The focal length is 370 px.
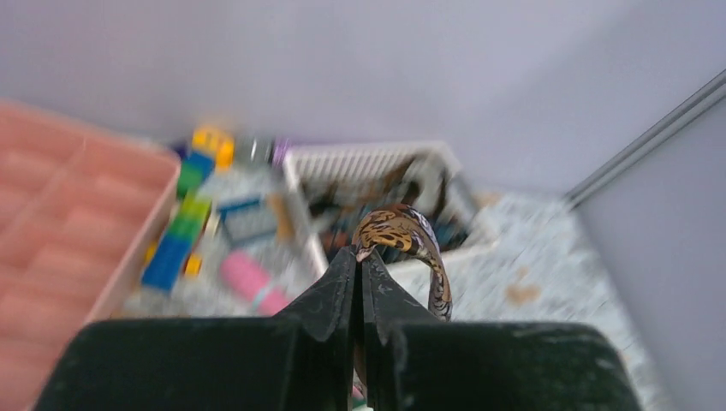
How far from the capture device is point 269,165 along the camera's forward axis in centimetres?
60.8

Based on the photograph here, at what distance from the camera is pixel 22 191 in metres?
0.44

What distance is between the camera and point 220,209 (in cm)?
51.1

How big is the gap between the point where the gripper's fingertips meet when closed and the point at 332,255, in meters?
0.39

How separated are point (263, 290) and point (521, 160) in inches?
21.37

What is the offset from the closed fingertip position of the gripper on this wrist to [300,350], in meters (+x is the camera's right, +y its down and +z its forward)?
(-0.005, -0.003, -0.110)

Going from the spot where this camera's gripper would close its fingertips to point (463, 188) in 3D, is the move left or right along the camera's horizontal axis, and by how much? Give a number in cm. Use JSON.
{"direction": "right", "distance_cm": 16.8}

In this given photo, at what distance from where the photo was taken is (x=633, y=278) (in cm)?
70.2

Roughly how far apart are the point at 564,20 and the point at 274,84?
0.40 metres

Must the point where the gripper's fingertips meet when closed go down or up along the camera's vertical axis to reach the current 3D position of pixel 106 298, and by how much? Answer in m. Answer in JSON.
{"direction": "down", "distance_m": 0.067}

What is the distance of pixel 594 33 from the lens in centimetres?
50.3

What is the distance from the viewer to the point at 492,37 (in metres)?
0.49

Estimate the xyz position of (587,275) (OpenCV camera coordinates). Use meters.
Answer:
(0.439, 0.129, 0.718)

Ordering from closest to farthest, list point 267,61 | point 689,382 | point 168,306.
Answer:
1. point 168,306
2. point 267,61
3. point 689,382

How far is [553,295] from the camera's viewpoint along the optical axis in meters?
0.66

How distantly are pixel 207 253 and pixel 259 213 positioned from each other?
0.284ft

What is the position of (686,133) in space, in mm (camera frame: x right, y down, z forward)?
(568, -135, 644)

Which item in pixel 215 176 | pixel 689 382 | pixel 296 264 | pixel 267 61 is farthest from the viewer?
pixel 689 382

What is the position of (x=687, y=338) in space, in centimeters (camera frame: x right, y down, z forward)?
(54.4, 21.7, 61.4)

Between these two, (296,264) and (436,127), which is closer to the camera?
(296,264)

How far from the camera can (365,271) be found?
11.2 centimetres

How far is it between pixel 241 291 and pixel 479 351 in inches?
17.86

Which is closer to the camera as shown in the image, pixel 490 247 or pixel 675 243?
pixel 490 247

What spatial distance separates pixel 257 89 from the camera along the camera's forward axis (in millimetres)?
518

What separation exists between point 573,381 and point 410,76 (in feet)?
1.77

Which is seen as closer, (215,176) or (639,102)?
(215,176)

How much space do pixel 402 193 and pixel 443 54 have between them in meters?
0.23
